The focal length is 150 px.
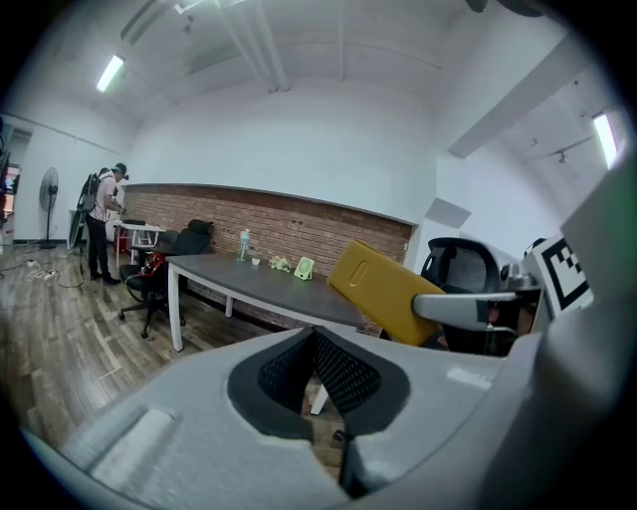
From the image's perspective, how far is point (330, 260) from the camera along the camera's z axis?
57.62 inches

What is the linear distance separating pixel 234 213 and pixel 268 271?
0.928m

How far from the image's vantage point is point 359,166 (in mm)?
1258

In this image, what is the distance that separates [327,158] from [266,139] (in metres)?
0.729

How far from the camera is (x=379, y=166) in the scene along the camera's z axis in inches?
48.72

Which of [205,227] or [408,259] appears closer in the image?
[408,259]

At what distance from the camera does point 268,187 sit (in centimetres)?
136.7

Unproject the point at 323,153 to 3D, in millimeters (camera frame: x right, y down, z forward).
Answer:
(62, -955, 1289)

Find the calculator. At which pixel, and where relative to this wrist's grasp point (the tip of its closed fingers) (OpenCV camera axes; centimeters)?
(384, 289), offset (7.7, -0.8, 6.7)

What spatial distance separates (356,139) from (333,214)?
2.606 ft

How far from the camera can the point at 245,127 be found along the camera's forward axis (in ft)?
4.486

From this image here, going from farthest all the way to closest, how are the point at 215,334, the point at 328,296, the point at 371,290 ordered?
the point at 215,334 → the point at 328,296 → the point at 371,290

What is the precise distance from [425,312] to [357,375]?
111 millimetres

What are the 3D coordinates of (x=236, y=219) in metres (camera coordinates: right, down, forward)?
(-0.919, -0.381, 1.562)

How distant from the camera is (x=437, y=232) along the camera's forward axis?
1.153 meters

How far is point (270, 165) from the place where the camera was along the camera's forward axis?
1.355 meters

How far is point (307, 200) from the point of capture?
1.469 metres
